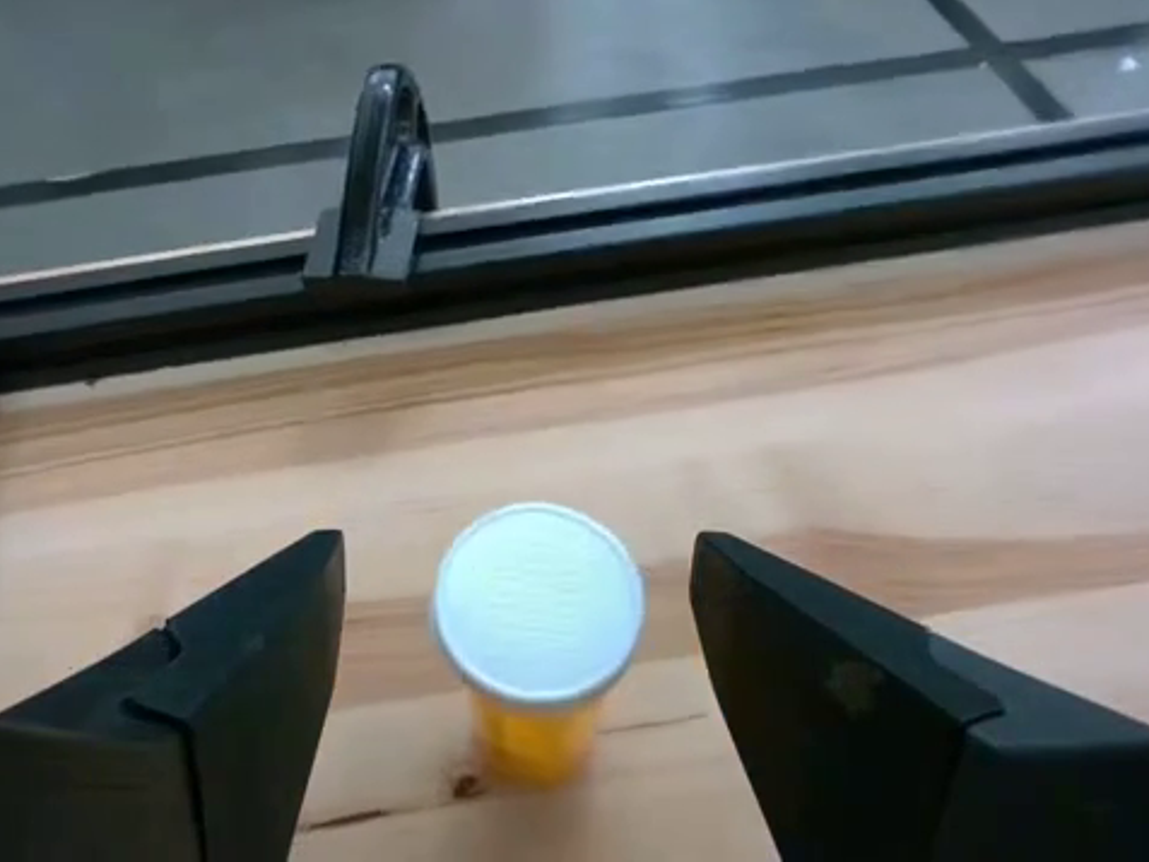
Width of the white cap seen at x=540, y=588 please. (Unit: millimeters) -> roughly 26mm
So how far away from us is the white cap seen at x=540, y=588 in this picture? (Unit: millimeters) -> roughly 100mm
